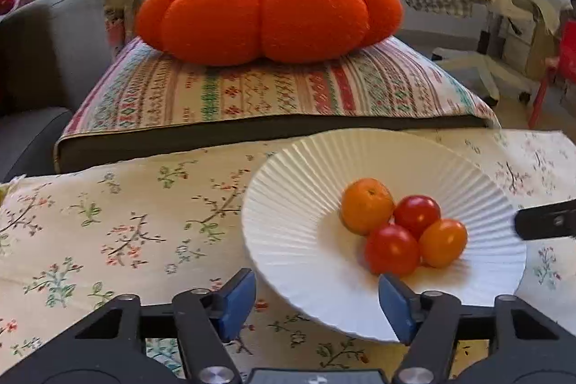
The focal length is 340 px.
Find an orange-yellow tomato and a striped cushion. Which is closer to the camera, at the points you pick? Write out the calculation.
Orange-yellow tomato: at (443, 243), depth: about 21.8 cm
Striped cushion: at (282, 93), depth: about 35.0 cm
Depths: 21.8 < 35.0
Closer to the camera: orange-yellow tomato
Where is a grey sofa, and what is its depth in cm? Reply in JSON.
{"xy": [46, 47], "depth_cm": 32.8}
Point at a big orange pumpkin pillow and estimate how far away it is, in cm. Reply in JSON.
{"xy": [268, 11], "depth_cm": 30.8}
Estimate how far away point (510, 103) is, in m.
1.290
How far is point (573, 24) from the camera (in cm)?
86.3
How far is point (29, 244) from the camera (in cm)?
20.9
